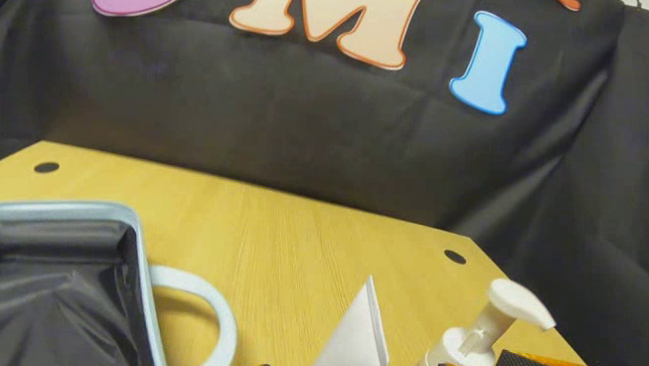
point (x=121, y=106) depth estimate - 53.6 centimeters
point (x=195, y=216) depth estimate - 46.8 centimeters
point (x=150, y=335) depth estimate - 15.9 centimeters
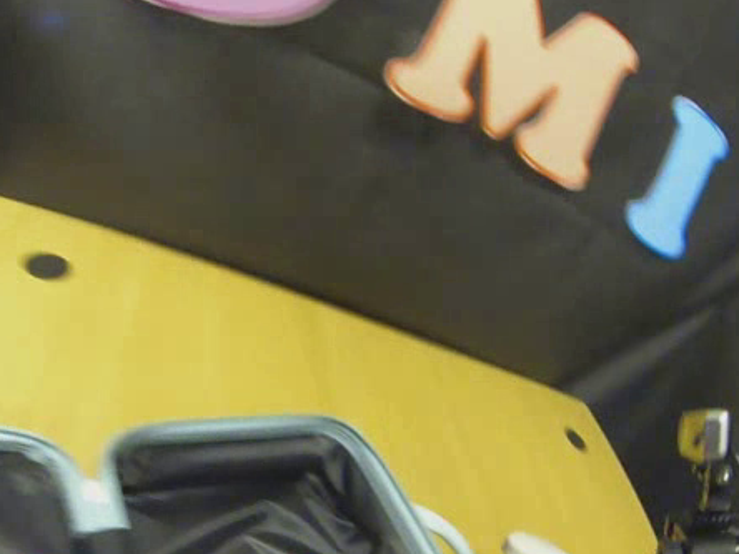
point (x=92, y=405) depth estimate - 38.0 centimeters
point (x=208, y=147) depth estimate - 58.0 centimeters
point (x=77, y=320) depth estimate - 46.3 centimeters
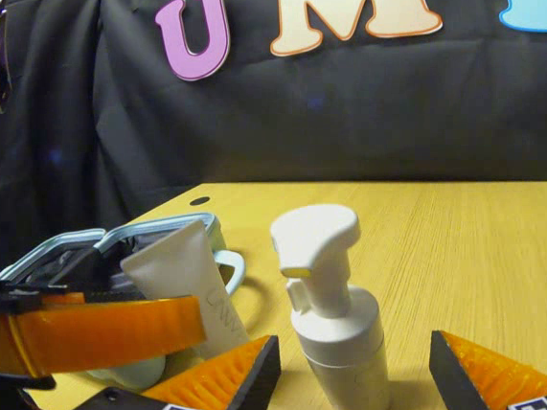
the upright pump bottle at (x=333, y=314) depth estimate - 13.3 centimeters
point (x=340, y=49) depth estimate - 57.9 centimeters
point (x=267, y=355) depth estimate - 12.9 centimeters
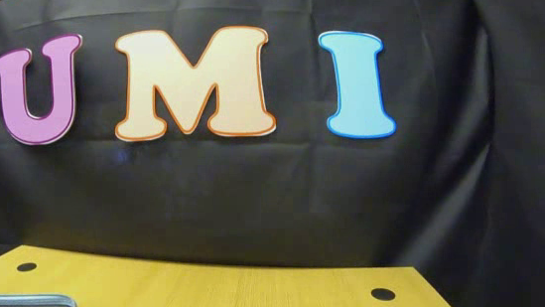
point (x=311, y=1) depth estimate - 81.9 centimeters
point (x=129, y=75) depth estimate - 72.3 centimeters
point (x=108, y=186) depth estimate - 71.5 centimeters
